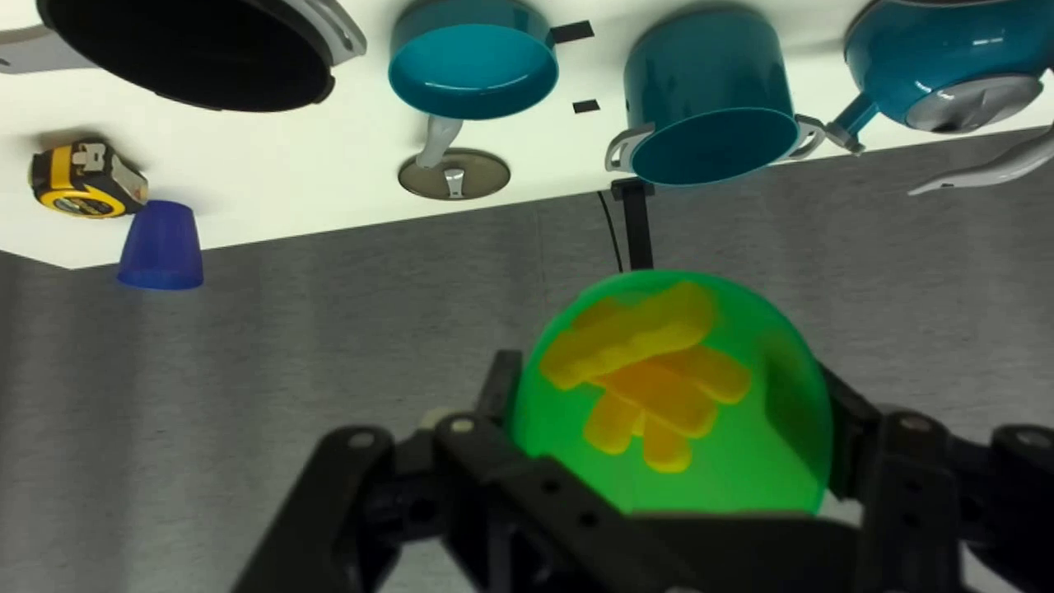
how far away is the teal pot at (x=704, y=74) from the camera in this shot
(in cm)
37.4 centimeters.
Out of the translucent green cup at (x=724, y=469) and the blue cup at (x=164, y=248), which is closer in?
The translucent green cup.
